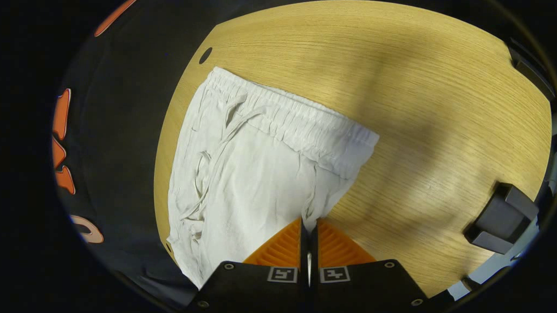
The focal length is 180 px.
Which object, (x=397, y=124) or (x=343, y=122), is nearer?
(x=397, y=124)

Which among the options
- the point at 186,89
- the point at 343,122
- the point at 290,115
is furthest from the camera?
the point at 186,89

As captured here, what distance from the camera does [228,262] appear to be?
0.241 ft

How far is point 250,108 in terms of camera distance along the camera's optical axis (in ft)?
0.641

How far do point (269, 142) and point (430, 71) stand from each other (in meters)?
0.170

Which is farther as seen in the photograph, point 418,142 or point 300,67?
point 300,67

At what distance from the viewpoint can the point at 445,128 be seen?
7.9 centimetres

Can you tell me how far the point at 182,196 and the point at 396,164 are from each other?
35.0cm

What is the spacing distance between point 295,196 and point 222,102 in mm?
181

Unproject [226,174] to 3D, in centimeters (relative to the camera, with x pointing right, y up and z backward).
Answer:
(-6.4, -2.5, -20.5)

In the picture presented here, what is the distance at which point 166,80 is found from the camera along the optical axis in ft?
1.361

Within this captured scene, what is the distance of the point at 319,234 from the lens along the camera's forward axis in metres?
0.110

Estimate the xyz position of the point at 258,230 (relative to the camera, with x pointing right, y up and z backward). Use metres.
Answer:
(-0.024, -0.090, -0.171)

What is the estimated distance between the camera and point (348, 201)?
4.92 inches

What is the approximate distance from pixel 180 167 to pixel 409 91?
0.384m

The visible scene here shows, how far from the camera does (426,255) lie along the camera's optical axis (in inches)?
3.04

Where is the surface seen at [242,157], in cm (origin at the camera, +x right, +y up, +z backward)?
(-4.1, -0.2, -19.2)

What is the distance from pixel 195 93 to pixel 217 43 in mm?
185

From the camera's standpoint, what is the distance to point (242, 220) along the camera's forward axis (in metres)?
0.186

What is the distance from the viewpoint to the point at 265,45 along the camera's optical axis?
21.1 cm

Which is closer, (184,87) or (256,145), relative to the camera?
(256,145)

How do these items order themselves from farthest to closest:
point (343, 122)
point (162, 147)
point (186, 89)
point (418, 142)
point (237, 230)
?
point (162, 147) > point (186, 89) > point (237, 230) > point (343, 122) > point (418, 142)

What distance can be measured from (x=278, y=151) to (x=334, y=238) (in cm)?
10.0
